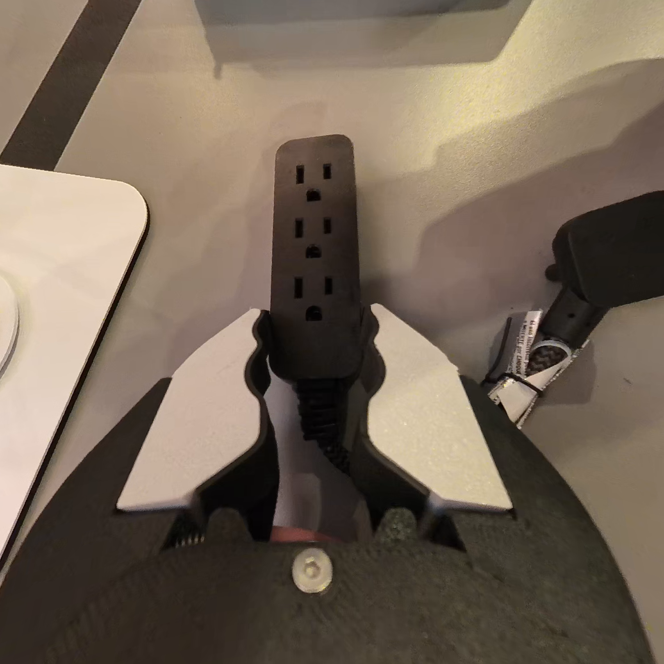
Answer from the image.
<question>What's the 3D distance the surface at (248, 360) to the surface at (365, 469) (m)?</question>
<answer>Around 0.046 m, point to point.</answer>
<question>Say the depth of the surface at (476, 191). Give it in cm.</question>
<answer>About 17.4 cm.</answer>
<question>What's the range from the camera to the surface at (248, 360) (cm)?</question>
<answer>It's about 9.6 cm away.</answer>
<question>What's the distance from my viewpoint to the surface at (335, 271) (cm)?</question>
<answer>13.9 cm from the camera.</answer>
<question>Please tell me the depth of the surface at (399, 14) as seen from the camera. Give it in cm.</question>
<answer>About 21.6 cm.</answer>
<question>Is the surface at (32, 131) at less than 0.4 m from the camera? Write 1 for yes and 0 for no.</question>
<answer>1</answer>
